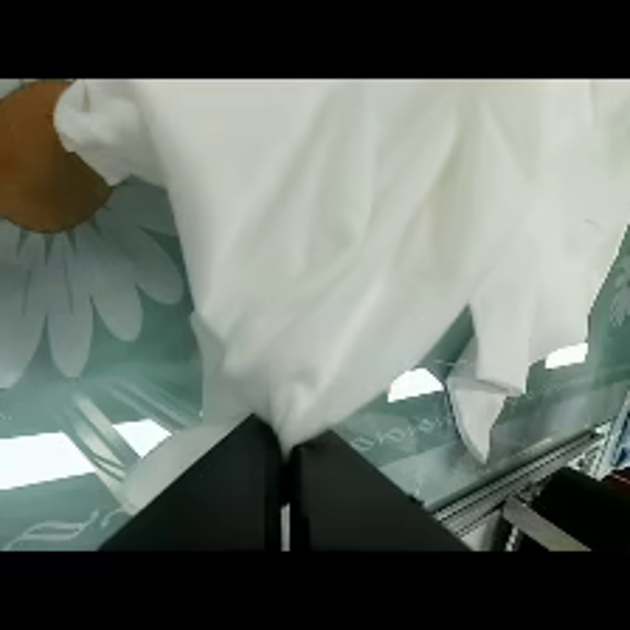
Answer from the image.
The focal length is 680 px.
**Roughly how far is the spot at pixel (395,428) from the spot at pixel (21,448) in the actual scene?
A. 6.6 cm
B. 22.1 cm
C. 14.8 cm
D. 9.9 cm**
B.

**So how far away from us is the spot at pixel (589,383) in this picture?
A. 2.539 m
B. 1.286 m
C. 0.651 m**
C.

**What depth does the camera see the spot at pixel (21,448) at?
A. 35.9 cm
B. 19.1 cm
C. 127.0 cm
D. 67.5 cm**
B.

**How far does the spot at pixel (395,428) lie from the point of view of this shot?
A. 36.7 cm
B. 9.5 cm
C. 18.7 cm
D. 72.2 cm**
A.

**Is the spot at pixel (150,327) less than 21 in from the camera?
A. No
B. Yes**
B.

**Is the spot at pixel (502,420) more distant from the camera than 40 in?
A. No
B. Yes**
A.

